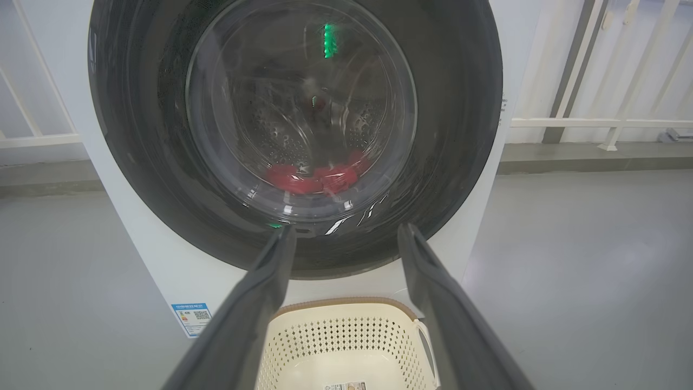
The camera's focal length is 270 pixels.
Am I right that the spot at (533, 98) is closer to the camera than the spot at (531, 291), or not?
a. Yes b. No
b.
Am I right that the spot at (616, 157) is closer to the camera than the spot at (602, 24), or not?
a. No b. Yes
a.
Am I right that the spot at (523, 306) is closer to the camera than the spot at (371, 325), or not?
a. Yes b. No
b.
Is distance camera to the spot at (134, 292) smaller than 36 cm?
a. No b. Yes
a.
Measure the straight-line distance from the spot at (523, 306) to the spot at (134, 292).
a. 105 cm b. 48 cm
a.
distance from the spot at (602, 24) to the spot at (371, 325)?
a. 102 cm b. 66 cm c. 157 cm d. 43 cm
c.
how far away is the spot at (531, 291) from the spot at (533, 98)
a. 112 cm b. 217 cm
a.
